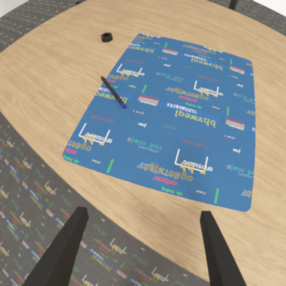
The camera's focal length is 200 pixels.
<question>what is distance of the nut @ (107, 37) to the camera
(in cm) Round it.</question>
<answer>Looks like 51 centimeters.</answer>
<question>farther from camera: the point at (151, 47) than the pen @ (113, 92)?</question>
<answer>Yes</answer>
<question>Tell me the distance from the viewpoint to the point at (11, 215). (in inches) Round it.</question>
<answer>43 inches or so.</answer>
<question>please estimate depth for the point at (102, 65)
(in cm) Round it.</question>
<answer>The camera is 47 centimeters from the point at (102, 65).</answer>
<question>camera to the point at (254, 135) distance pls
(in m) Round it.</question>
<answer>That's 0.36 meters.</answer>
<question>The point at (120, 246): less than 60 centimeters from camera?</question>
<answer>No</answer>
